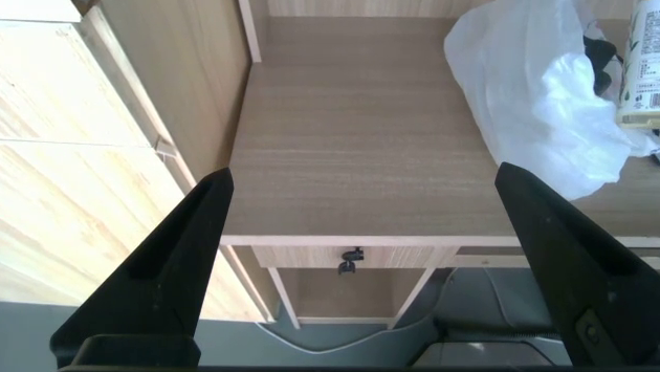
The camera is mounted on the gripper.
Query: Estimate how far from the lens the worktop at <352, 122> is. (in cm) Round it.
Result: 51cm
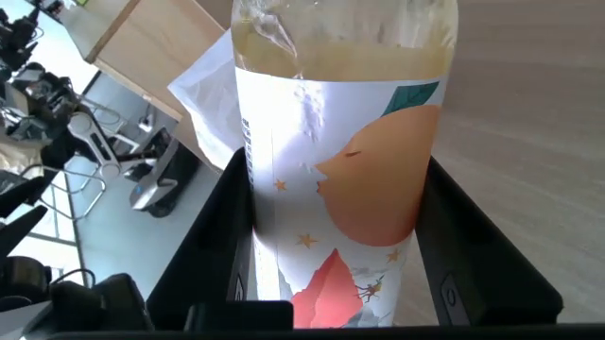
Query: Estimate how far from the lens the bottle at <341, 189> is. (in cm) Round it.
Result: 8cm
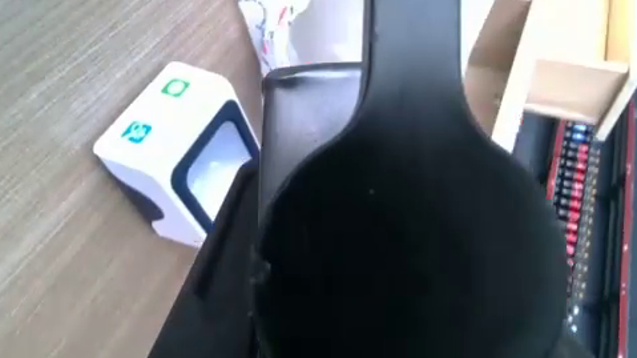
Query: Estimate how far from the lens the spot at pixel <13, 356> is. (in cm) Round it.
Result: 28cm
